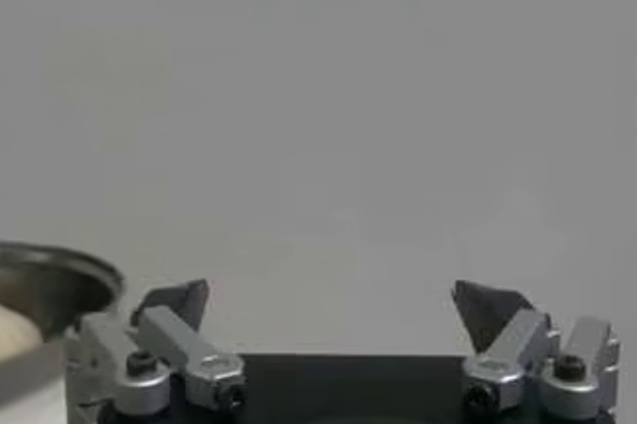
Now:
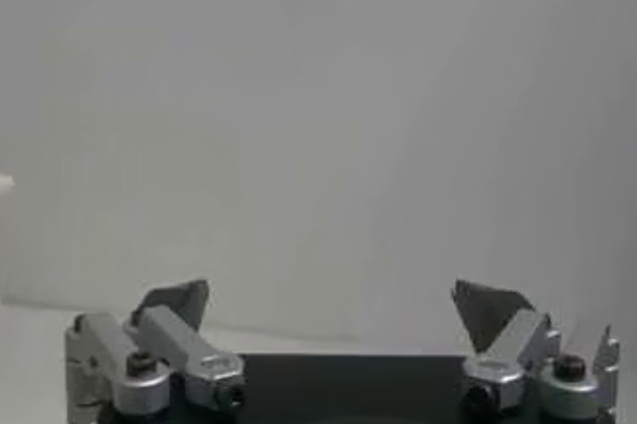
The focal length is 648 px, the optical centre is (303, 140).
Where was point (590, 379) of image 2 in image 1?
on the gripper
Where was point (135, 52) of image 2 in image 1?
[287, 181]
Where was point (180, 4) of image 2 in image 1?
[334, 131]
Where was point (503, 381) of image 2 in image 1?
on the gripper
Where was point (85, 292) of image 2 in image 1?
out of view
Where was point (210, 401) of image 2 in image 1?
on the gripper
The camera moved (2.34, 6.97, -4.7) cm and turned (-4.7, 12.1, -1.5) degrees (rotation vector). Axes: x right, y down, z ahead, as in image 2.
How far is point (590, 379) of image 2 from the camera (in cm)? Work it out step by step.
Match in image 1: it moves with the camera, so can't triangulate
Depth: about 15.0 cm
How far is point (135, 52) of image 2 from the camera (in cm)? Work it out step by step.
Match in image 1: (287, 181)
Lens distortion: small
With the camera's turn undone = (287, 181) rotated by (4.7, -12.1, 1.5) degrees = (147, 126)
Disparity in y = 126 - 52 = 74 px
Pixels from centre = 126 - 140 = -14 px
Depth = (focal length * move down - pixels from centre * move ahead) / disparity = (648 * 6.97 - (-14) * (-4.7)) / 74 = (4516.56 - 65.8) / 74 = 4450.76 / 74 = 60.1 cm
